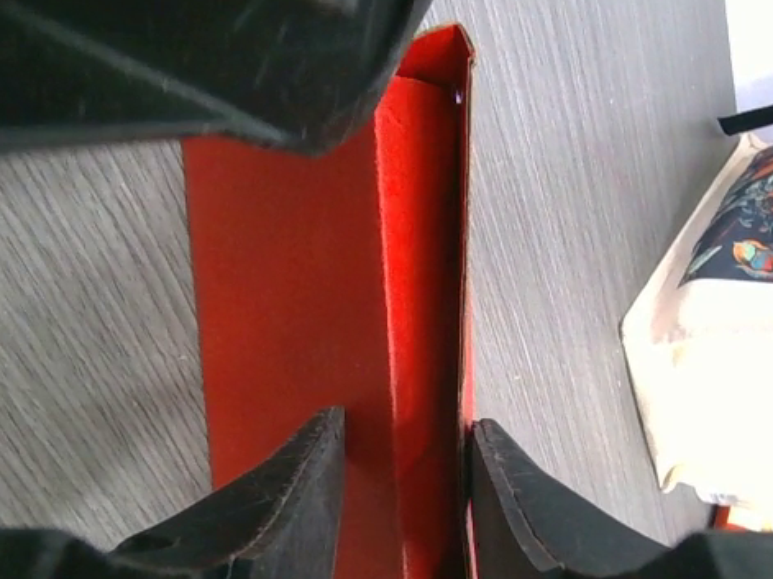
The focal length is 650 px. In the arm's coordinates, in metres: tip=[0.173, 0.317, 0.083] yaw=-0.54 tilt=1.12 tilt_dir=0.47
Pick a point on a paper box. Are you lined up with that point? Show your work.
Paper box: pixel (332, 294)
Spot straight below the gripper: (404, 429)
Gap right in the picture ≈ -0.014 m
Gap up in the picture ≈ 0.030 m
Picture right, in the arm's axes = (cos(yaw), sin(yaw)) = (cos(-0.54), sin(-0.54)) = (0.858, -0.514)
Picture up, in the arm's axes = (-sin(yaw), cos(yaw)) = (0.514, 0.858)
Move = gap right * picture right + gap up * picture up = -0.014 * (0.858, -0.514) + 0.030 * (0.514, 0.858) = (0.003, 0.033) m
New position = tip + move = (0.173, 0.317) + (0.003, 0.033) = (0.176, 0.350) m
Distance to move = sqrt(0.003^2 + 0.033^2) = 0.033 m
Lined up (within 0.02 m)? 0.033 >= 0.02, so no
